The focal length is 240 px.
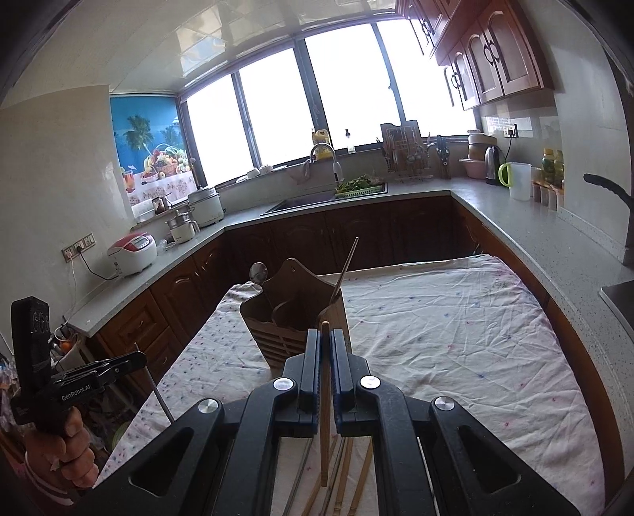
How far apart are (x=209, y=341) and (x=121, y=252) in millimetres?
997

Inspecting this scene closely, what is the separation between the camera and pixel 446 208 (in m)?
1.143

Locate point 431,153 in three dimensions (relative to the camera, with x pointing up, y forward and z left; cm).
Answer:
(77.5, 135.0, -71.3)

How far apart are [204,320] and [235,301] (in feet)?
2.707

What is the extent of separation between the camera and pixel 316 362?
9.1 centimetres

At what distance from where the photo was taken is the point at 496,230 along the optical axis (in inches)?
23.16

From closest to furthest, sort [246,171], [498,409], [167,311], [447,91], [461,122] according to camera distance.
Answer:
[498,409], [167,311], [447,91], [461,122], [246,171]

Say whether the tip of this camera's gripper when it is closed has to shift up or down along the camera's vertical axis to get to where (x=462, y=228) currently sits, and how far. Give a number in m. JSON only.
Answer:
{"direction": "up", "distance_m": 0.241}

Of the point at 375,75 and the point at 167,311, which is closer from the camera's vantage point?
the point at 167,311

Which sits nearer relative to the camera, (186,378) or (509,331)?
(509,331)

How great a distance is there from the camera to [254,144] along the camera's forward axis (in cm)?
193.8

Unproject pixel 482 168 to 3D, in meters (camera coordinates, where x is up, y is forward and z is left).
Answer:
(0.637, 1.167, -0.988)

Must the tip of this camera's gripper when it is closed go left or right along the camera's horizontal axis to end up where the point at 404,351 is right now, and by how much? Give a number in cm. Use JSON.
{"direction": "right", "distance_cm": 13.6}

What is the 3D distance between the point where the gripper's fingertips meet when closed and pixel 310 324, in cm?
23.0

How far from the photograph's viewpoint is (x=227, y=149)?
2008 mm

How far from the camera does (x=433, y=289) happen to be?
0.499 m

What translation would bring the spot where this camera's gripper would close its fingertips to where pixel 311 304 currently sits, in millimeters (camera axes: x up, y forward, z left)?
(-10, 228, 17)

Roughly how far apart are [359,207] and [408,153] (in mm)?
553

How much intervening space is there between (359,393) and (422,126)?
2035 millimetres

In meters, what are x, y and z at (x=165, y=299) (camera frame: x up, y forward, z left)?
(-0.139, 1.055, 0.797)

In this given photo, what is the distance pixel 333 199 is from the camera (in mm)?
1480

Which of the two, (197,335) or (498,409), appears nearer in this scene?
(498,409)

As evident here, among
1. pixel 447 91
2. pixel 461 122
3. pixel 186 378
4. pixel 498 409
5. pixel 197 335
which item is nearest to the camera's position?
pixel 498 409

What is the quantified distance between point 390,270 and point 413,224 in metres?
0.760

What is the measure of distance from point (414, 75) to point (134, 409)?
9.198ft

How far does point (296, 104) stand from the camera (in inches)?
66.93

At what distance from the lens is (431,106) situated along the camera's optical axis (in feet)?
4.746
